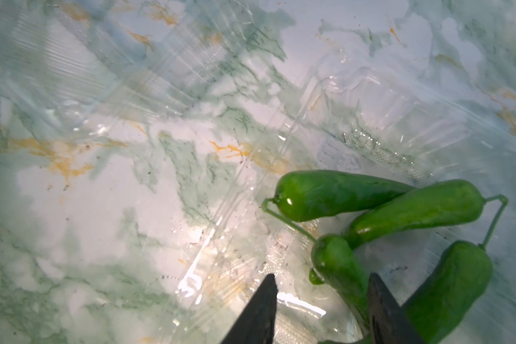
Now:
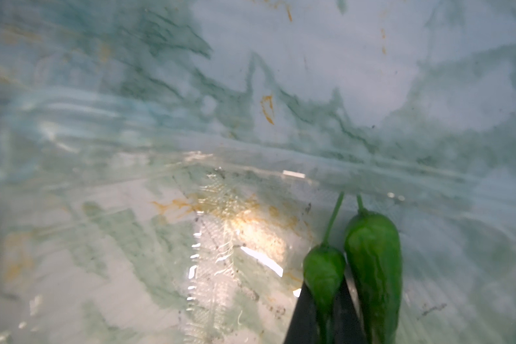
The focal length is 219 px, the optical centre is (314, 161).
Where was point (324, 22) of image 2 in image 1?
[359, 61]
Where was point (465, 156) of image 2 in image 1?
[432, 161]
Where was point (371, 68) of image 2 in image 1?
[382, 94]
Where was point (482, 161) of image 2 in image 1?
[443, 167]
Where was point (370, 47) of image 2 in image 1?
[384, 81]
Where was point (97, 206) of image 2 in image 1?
[171, 135]
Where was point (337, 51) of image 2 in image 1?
[363, 79]
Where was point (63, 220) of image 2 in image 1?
[140, 139]
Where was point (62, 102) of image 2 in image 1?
[175, 62]
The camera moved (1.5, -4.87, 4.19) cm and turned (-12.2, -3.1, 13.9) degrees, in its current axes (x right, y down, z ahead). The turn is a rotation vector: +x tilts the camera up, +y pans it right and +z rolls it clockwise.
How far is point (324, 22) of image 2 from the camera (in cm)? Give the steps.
Same point in image 1: (359, 61)
Lens distortion: small, but non-square pixels can throw off triangulation
Depth ~ 9.6 cm
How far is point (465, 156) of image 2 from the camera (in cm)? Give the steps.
Same point in image 1: (432, 161)
Lens distortion: small
Corrected for the turn = (432, 161) rotated by (12.2, 3.1, -13.9) degrees = (443, 81)
Disparity in y = 81 - 156 = -75 px
Pixels from centre = 81 - 161 = -80 px
Depth = (focal length * move down - pixels from centre * move ahead) / disparity = (219 * (-4.87) - (-80) * 4.19) / (-75) = (-1066.53 - (-335.2)) / (-75) = -731.33 / (-75) = 9.8 cm
